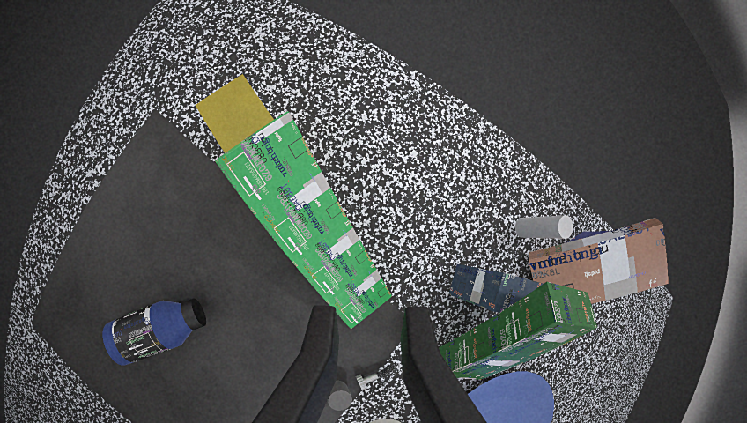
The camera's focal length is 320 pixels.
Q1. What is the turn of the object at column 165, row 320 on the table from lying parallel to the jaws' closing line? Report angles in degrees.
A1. 23

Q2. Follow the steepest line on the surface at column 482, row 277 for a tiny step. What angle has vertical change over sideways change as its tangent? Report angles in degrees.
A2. 90

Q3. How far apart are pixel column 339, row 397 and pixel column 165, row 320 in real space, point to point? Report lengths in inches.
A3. 8

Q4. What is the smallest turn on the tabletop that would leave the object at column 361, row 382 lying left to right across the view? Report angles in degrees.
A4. 21

